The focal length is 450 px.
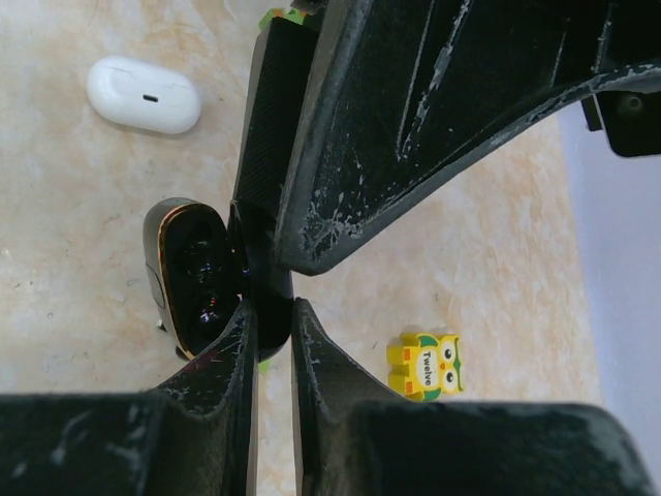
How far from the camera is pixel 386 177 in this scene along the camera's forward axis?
0.101 meters

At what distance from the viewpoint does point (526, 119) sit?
0.107 m

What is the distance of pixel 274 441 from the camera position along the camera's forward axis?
0.295 m

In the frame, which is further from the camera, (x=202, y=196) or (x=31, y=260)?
(x=202, y=196)

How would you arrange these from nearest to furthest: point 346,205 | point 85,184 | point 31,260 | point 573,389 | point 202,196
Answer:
point 346,205 → point 31,260 → point 85,184 → point 202,196 → point 573,389

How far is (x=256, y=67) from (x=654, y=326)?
0.566 meters

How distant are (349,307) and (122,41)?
242mm

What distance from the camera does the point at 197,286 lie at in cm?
14.2

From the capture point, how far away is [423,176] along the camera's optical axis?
104 mm

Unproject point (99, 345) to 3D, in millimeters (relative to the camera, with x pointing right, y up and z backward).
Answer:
(-130, -55, -240)

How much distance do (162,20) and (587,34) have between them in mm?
272

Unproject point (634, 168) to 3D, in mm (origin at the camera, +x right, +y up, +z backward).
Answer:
(351, 91, -547)

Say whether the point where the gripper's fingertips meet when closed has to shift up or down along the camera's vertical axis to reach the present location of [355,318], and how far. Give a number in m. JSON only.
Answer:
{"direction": "down", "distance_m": 0.034}

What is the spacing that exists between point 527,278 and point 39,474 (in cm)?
52.3

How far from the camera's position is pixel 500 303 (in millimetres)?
464

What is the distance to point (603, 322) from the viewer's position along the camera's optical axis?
0.571 metres

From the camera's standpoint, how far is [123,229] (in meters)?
0.257

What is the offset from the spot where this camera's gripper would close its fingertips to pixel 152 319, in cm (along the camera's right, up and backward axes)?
(-9.0, -2.2, -11.1)

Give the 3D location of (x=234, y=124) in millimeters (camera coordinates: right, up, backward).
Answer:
(-68, 87, -312)

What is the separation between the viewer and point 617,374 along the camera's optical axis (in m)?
0.563

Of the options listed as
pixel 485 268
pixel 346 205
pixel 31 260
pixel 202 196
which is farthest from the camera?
pixel 485 268

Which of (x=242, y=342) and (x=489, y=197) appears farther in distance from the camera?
(x=489, y=197)

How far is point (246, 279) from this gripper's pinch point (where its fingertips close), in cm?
1.8

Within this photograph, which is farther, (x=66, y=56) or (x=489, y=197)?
(x=489, y=197)

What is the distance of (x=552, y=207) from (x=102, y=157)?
494 mm

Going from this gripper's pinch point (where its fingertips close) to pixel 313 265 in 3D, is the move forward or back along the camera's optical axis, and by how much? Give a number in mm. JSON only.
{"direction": "back", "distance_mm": 48}

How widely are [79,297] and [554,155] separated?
1.803 feet
